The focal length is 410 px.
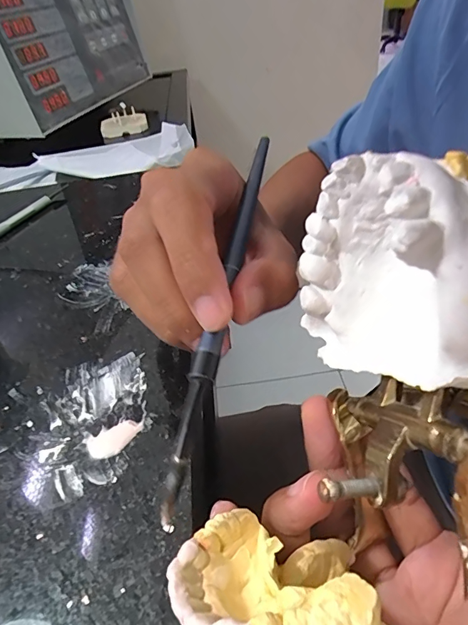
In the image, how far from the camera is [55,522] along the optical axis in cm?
14.8

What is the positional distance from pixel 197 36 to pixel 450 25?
2.547 ft

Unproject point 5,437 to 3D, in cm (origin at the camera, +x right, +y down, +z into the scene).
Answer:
(-9.9, 5.4, 17.8)

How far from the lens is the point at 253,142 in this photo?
1.046m

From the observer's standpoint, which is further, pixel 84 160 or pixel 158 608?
pixel 84 160

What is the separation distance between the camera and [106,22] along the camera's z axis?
2.087 feet

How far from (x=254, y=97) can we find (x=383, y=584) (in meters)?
1.063

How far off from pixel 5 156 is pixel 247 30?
62.2 centimetres

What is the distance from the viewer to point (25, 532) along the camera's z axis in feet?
0.480

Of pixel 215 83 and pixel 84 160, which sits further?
pixel 215 83

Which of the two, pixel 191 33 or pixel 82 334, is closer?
pixel 82 334

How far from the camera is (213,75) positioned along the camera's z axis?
0.930 metres

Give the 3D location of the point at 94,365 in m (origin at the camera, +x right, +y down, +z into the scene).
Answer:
(-0.070, 0.027, 0.207)

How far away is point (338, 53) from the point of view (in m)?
0.974

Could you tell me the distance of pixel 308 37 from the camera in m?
0.959

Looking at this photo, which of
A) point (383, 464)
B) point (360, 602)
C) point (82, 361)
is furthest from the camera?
point (82, 361)

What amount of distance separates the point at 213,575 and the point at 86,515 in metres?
0.061

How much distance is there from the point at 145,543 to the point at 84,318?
0.439 ft

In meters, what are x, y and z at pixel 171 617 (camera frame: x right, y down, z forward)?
(-0.019, 0.091, 0.123)

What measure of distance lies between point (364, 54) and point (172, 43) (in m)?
0.466

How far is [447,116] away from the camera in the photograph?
25.0 centimetres

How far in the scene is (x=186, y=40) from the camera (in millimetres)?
845

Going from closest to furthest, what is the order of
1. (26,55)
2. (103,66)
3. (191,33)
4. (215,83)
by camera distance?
1. (26,55)
2. (103,66)
3. (191,33)
4. (215,83)
